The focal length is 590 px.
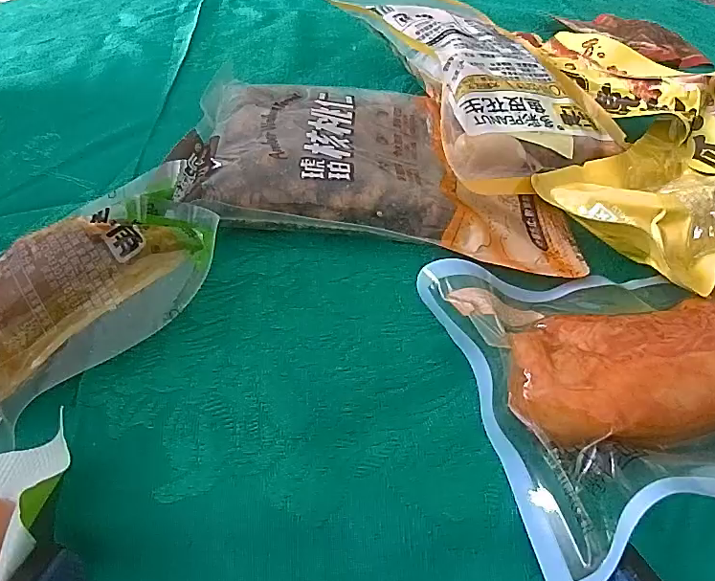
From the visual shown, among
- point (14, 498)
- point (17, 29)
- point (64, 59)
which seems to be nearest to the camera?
point (14, 498)

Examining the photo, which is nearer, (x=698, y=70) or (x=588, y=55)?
(x=588, y=55)

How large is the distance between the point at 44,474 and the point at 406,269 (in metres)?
0.107

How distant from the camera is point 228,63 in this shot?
0.263 m

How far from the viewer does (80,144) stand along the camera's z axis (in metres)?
0.215

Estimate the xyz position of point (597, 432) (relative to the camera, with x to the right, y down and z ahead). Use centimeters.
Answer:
(5.1, 2.8, 11.5)

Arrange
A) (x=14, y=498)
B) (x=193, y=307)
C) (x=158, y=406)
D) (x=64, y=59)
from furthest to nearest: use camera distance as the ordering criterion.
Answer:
1. (x=64, y=59)
2. (x=193, y=307)
3. (x=158, y=406)
4. (x=14, y=498)

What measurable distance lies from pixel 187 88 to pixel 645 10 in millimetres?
364

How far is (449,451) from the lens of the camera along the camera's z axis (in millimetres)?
125

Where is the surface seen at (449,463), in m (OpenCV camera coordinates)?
(0.020, 0.037, 0.122)

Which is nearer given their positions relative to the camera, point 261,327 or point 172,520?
point 172,520

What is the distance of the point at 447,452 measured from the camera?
0.409 ft

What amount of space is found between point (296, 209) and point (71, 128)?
0.420 ft

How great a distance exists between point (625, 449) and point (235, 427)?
0.087 metres

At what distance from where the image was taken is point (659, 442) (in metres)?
0.116

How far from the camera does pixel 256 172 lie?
168mm

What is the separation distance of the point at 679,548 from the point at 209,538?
0.103 meters

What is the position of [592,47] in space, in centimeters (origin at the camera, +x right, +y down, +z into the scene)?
(10.5, -11.2, 23.6)

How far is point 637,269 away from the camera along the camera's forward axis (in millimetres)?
167

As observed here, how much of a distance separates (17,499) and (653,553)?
0.137 meters

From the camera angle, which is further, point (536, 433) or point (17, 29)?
point (17, 29)

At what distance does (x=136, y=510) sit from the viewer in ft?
0.368

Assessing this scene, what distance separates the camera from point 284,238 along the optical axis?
0.563ft
